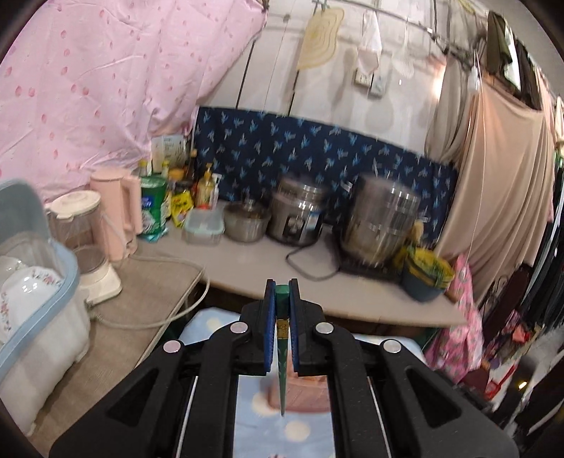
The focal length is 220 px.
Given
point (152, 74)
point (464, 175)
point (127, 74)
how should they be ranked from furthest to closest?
point (464, 175) → point (152, 74) → point (127, 74)

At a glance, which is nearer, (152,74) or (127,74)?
(127,74)

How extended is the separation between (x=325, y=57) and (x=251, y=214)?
0.725 metres

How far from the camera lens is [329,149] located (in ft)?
3.242

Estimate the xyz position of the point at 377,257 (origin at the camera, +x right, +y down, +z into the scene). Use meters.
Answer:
(0.367, 0.108, 0.777)

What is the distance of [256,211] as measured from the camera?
853 mm

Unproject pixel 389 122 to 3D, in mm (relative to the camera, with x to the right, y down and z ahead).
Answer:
(593, -589, 1001)

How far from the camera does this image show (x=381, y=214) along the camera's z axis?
28.01 inches

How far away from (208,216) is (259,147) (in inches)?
17.69

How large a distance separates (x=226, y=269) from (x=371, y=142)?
2.857ft

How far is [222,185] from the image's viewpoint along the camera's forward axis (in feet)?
3.799

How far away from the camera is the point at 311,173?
1048 mm

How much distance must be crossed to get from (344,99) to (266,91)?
417 millimetres

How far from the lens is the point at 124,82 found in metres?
0.427

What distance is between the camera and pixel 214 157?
109.1 centimetres

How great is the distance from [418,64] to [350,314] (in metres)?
1.385

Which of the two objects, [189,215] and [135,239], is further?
[189,215]

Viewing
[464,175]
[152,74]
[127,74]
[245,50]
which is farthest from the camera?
[245,50]

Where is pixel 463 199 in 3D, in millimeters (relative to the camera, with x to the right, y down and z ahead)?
(955, -156, 851)

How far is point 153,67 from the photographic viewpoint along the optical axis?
54.2 cm

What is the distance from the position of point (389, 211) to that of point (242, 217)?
53.2 cm

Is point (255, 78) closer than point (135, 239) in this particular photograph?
No

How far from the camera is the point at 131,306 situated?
39.5 centimetres
